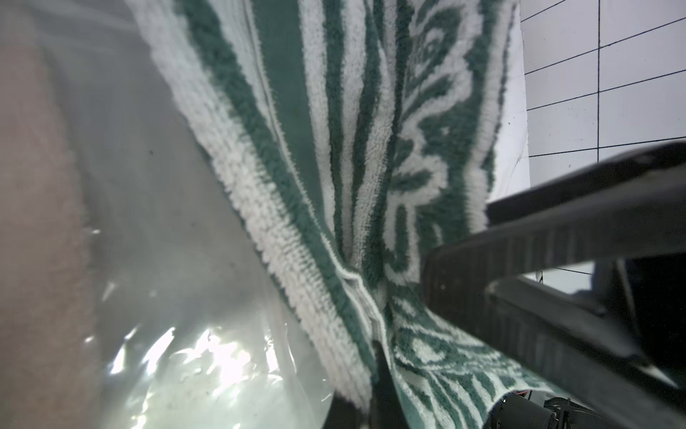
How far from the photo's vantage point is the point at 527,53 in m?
0.435

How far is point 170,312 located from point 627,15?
0.613m

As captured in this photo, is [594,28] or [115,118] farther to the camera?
[594,28]

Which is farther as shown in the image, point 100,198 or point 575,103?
point 575,103

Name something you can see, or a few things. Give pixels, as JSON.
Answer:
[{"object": "towel", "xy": [334, 149]}]

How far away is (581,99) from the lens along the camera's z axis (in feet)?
1.315

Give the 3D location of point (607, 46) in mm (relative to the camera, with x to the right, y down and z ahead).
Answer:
(390, -243, 368)

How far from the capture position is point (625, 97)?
0.367 metres

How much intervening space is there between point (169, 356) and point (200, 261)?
0.037m

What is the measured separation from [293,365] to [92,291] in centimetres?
9.7

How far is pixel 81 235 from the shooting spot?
0.079 meters

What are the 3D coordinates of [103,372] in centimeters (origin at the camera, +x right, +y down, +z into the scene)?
(-8.8, 5.2, 8.4)

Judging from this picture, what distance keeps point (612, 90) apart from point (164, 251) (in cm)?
58.9

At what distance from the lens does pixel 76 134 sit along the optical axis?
0.079 meters

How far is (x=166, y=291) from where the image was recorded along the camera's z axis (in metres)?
0.097

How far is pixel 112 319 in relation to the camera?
86 mm

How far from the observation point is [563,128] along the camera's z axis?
1.405ft

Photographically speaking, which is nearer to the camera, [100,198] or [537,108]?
[100,198]
